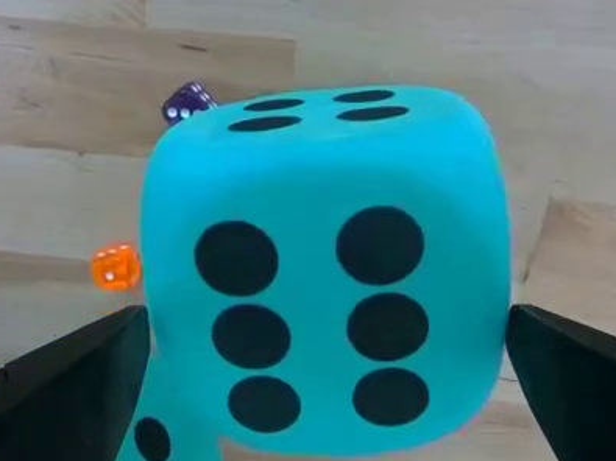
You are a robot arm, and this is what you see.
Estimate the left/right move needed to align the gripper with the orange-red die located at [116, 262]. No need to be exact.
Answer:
Left 7 centimetres.
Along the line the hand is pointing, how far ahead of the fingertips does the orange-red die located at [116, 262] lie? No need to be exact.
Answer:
8 centimetres.
